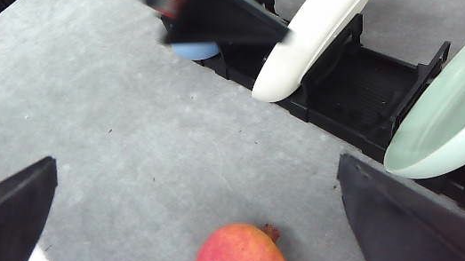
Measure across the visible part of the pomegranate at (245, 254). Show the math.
True size ≈ 7.2 cm
Edges: (196, 254), (282, 254)
Size in pixels = 282 - 196 = 86 px
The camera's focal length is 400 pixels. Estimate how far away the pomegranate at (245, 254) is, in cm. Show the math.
Distance from the camera = focal length * true size / size in pixels = 400 * 7.2 / 86 = 33.5 cm
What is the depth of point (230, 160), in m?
0.464
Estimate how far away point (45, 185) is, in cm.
10.8
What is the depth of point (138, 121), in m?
0.548
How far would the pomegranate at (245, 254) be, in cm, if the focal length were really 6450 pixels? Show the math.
Distance from the camera = focal length * true size / size in pixels = 6450 * 7.2 / 86 = 540.0 cm
